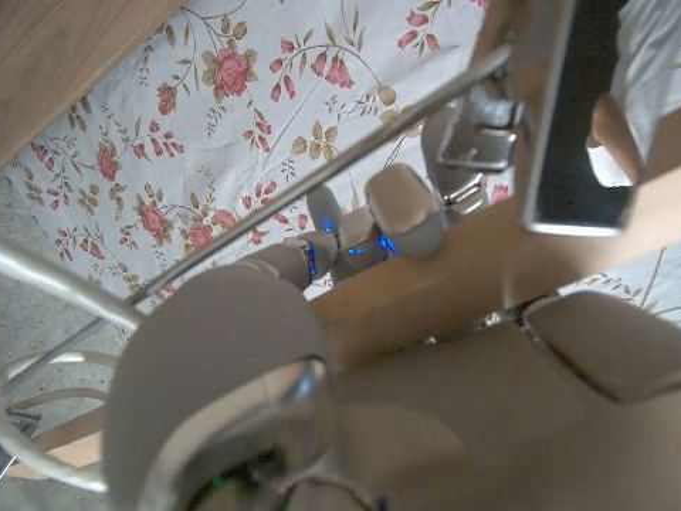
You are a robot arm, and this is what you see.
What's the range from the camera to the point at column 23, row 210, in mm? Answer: 679 mm.
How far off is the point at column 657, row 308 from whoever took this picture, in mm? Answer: 338 mm.
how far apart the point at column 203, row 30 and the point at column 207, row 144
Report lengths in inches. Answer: 5.3 in.
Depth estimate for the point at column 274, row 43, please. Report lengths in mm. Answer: 416 mm.
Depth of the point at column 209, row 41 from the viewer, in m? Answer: 0.445 m.
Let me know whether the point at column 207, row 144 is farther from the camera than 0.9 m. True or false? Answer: False.
